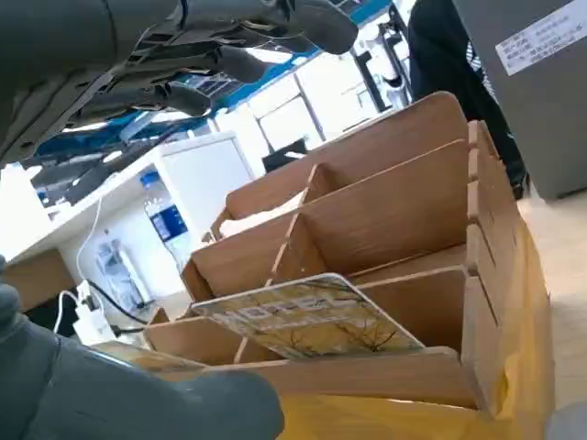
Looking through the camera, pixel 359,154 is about 25 cm away.
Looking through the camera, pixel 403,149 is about 24 cm away.
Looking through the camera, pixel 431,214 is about 21 cm away.
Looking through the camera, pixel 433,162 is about 20 cm away.
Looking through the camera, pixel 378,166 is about 25 cm away.
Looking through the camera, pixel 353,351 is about 12 cm away.
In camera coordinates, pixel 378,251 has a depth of 22 cm.
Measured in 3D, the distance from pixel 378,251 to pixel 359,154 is 6 cm.
